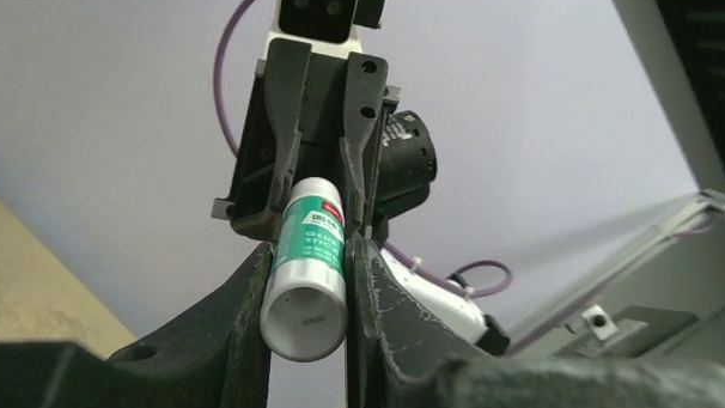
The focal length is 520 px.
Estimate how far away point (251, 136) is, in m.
0.256
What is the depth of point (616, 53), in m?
0.842
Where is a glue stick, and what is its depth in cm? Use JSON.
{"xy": [294, 302], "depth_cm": 9.6}
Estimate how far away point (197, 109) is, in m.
0.769
